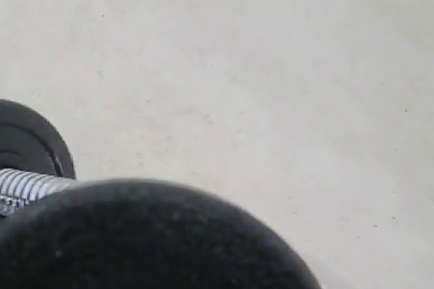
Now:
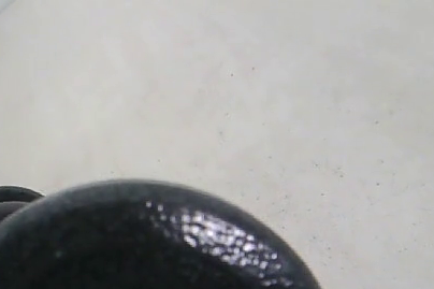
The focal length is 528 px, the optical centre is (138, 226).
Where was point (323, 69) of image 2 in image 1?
[188, 24]
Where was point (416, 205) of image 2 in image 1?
[267, 149]
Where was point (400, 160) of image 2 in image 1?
[253, 112]
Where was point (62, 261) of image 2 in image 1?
moved
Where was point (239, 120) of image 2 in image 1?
[116, 63]
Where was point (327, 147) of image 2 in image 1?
[197, 96]
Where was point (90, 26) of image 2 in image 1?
out of view
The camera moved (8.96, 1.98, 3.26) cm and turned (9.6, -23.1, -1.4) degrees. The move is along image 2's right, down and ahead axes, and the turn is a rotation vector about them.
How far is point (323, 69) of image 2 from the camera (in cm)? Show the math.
Match in image 1: (188, 24)
Lens distortion: small
With the camera's turn undone = (188, 24) rotated by (-9.6, 23.1, 1.4) degrees = (421, 106)
Shift in x = 421 - 323 = 98 px
Pixels from centre = 421 - 138 = 283 px
Depth = (focal length × move right - pixels from centre × move ahead) / shift = (528 × 8.96 - 283 × 3.26) / 98 = (4730.88 - 922.58) / 98 = 3808.3 / 98 = 38.9 cm
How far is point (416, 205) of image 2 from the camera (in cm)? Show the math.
Match in image 1: (267, 149)
Lens distortion: small
With the camera's turn undone = (267, 149) rotated by (-9.6, 23.1, 1.4) degrees = (532, 239)
Shift in x = 532 - 416 = 116 px
Pixels from centre = 532 - 138 = 394 px
Depth = (focal length × move right - pixels from centre × move ahead) / shift = (528 × 8.96 - 394 × 3.26) / 116 = (4730.88 - 1284.44) / 116 = 3446.44 / 116 = 29.7 cm
